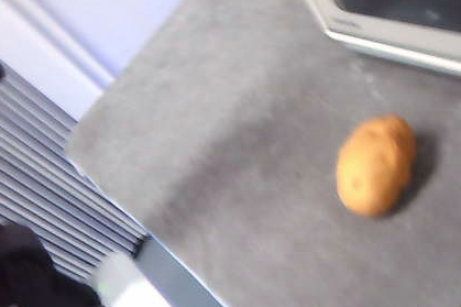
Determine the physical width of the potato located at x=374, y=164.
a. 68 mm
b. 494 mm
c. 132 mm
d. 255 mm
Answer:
a.
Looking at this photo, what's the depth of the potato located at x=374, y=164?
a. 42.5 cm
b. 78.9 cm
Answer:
a.
